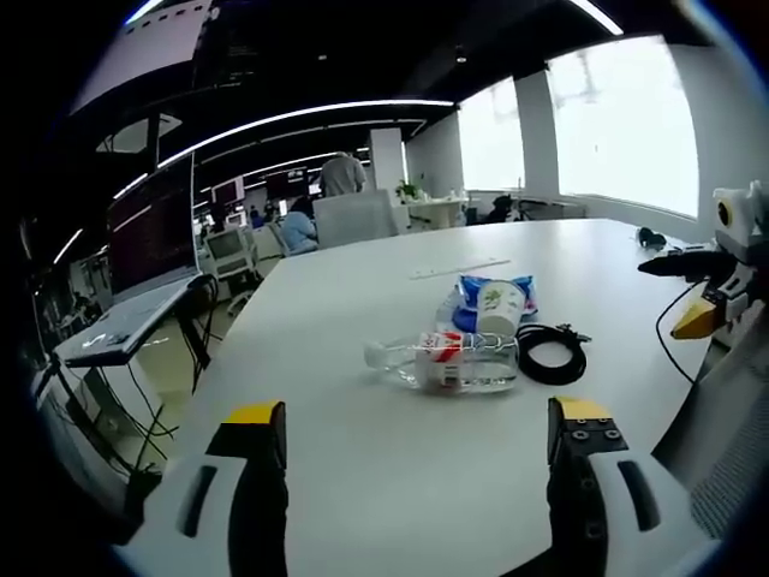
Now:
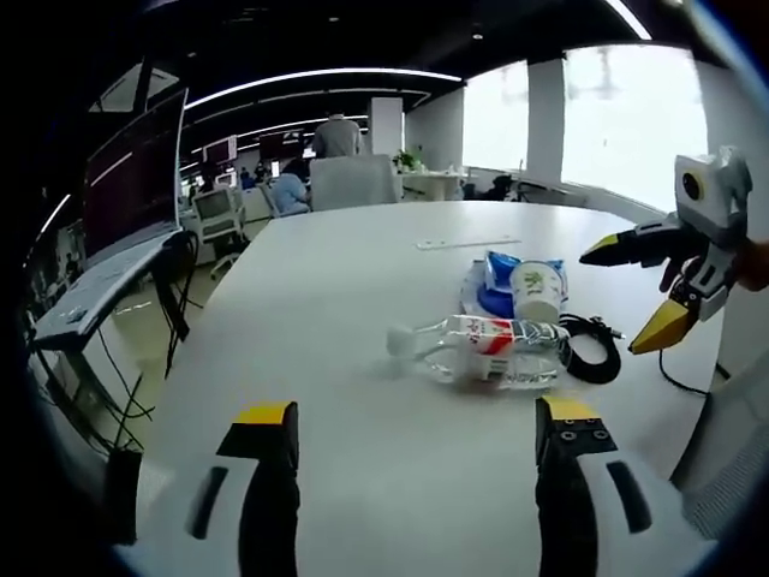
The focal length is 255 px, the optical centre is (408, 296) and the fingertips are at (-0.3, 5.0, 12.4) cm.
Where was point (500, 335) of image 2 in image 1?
[449, 347]
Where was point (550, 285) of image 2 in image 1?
[508, 300]
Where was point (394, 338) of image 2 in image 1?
[369, 354]
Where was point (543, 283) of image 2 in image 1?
[500, 299]
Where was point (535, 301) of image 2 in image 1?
[490, 316]
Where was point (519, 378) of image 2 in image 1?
[478, 382]
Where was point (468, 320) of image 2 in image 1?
[425, 336]
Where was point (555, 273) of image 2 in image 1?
[518, 289]
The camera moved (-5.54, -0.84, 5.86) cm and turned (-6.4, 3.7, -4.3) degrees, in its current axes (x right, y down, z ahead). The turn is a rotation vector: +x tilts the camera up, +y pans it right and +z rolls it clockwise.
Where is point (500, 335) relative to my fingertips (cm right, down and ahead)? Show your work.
Same point in image 1: (449, 347)
Lens distortion: small
Corrected for the turn = (449, 347) rotated by (6.4, -3.7, 4.3) degrees = (429, 320)
Shift in x = 429 - 500 = -71 px
Pixels from centre = 429 - 408 = 21 px
Depth = (focal length · move right - pixels from centre · move ahead) / shift = (255 · (-5.54) - 21 · 5.86) / (-71) = (-1412.7 - 123.06) / (-71) = -1535.76 / (-71) = 21.6 cm
Right of the camera ≈ 8.2 cm
Down from the camera ≈ 3.5 cm
Offset = (right, down, depth) - fingertips = (8.2, 3.5, 21.6) - (-0.3, 5.0, 12.4) = (8.5, -1.5, 9.2) cm
Between the fingers? no
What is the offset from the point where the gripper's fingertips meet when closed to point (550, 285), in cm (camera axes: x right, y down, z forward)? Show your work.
Same point in image 1: (508, 300)
Lens distortion: too large to triangulate
Estimated depth ≈ 26.4 cm
Right of the camera ≈ 16.6 cm
Down from the camera ≈ -1.3 cm
Offset = (right, down, depth) - fingertips = (16.6, -1.3, 26.4) - (-0.3, 5.0, 12.4) = (16.9, -6.3, 14.0) cm
Between the fingers? no
